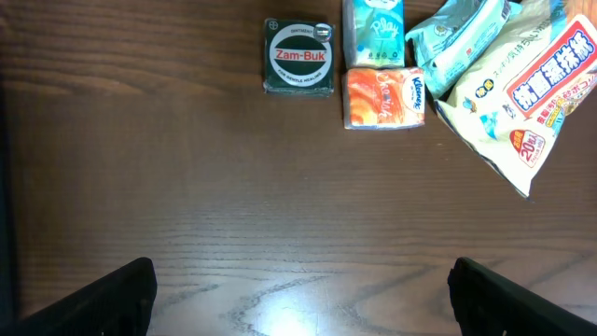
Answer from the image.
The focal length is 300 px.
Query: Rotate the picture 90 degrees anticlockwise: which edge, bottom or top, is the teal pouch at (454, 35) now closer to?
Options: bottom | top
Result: top
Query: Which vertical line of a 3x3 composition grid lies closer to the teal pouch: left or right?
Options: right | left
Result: right
